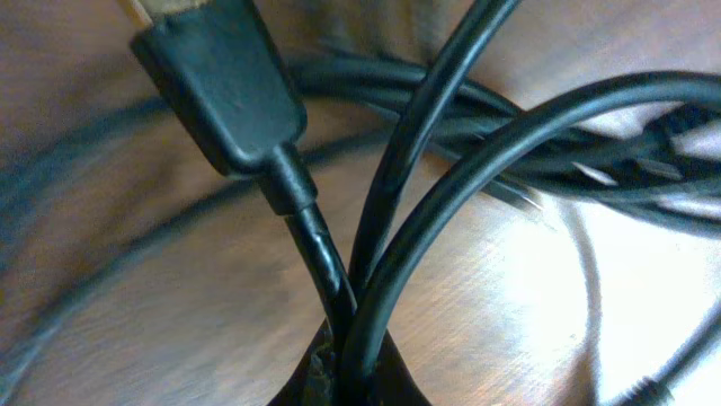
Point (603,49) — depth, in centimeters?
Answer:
roughly 13.4cm
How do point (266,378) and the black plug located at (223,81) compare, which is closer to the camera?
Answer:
the black plug located at (223,81)
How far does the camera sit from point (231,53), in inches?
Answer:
roughly 2.8in
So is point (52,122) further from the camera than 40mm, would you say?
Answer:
yes
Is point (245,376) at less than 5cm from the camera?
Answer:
no
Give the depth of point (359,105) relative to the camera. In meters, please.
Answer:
roughly 0.116m
